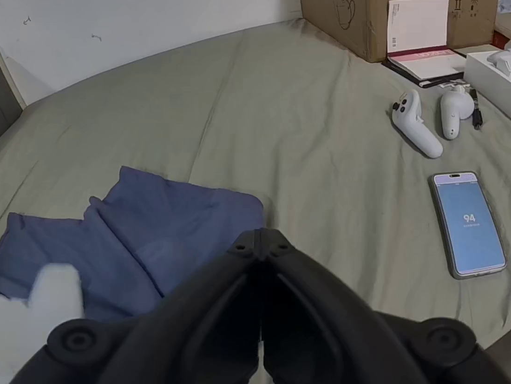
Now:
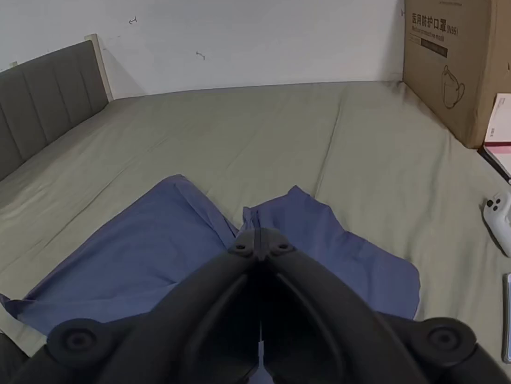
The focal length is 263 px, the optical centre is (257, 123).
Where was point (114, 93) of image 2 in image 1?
[26, 99]
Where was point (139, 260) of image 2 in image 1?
[46, 243]
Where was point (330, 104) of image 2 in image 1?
[225, 52]
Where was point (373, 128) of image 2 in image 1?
[267, 63]
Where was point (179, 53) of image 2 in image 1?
[75, 41]
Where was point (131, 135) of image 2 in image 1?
[40, 132]
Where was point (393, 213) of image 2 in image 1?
[286, 137]
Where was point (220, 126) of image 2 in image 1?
[118, 99]
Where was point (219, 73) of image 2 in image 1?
[118, 50]
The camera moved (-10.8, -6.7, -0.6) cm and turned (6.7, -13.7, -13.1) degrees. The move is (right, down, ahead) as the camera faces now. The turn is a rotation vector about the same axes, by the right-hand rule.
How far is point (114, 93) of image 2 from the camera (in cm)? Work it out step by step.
In image 1: (26, 99)
Lens distortion: too large to triangulate
Estimated depth ≈ 135.7 cm
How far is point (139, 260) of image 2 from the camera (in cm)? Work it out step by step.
In image 1: (46, 243)
Lens distortion: too large to triangulate
Estimated depth ≈ 37.5 cm
